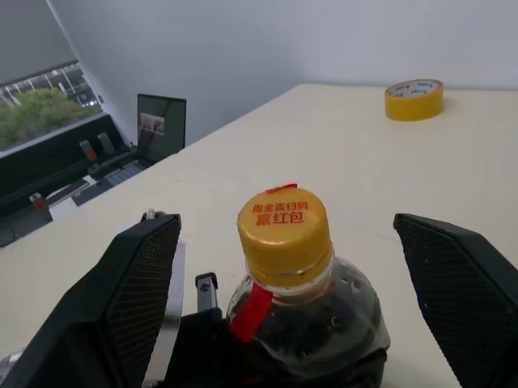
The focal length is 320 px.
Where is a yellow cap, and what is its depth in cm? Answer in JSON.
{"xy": [283, 226], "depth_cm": 8.9}
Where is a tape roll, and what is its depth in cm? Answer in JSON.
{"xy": [414, 100], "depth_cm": 52.1}
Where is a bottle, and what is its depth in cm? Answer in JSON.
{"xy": [303, 306], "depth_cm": 10.4}
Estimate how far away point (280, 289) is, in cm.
9.6
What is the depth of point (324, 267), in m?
0.095
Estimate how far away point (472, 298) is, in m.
0.068
